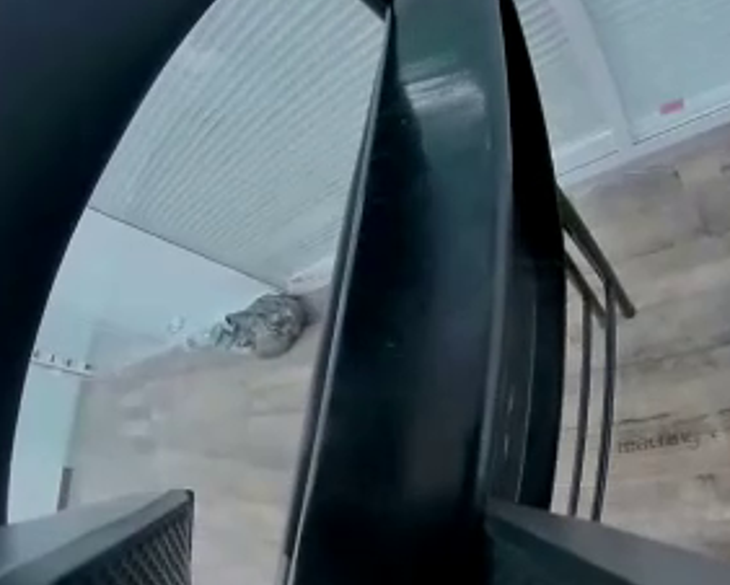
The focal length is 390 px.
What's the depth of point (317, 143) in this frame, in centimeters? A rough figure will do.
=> 80 centimeters
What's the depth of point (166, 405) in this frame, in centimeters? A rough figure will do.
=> 188 centimeters
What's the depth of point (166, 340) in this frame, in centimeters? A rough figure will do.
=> 206 centimeters
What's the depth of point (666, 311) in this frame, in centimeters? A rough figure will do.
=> 64 centimeters
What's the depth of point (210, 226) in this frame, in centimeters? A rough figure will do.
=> 107 centimeters
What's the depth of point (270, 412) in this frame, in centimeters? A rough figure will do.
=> 132 centimeters
